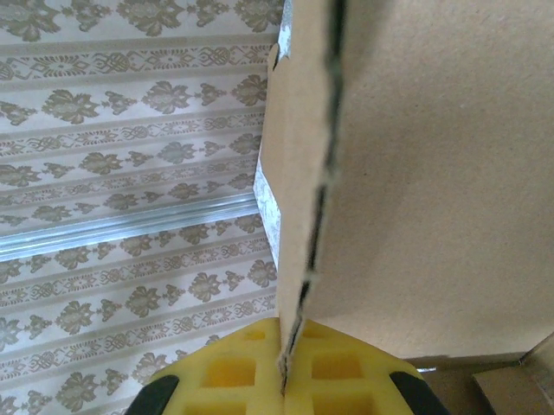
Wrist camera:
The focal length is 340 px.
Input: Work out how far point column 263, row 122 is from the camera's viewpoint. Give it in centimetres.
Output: 60.3cm
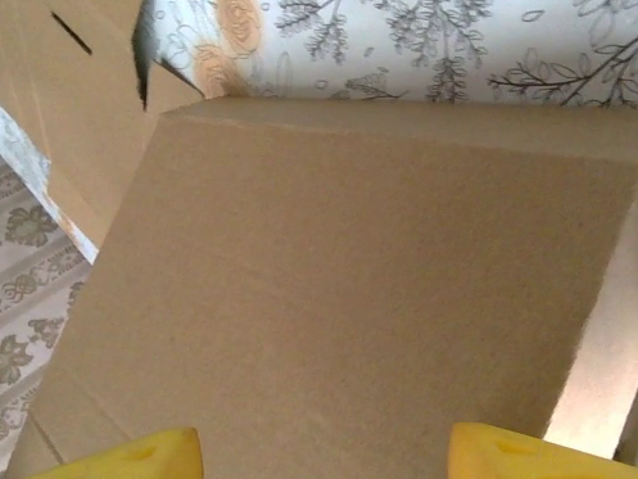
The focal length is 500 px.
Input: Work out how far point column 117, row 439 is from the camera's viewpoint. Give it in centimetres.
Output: 16.7cm
